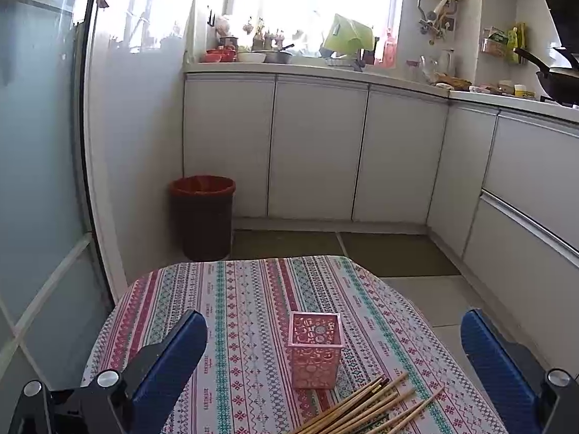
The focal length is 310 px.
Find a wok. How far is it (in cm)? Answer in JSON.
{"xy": [571, 85], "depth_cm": 81.8}
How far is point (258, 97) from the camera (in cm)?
122.3
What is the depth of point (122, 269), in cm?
53.5
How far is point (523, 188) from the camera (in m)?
0.905
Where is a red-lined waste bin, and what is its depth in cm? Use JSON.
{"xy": [201, 199], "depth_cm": 107.4}
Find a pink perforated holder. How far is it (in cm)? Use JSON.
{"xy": [314, 335], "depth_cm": 47.3}
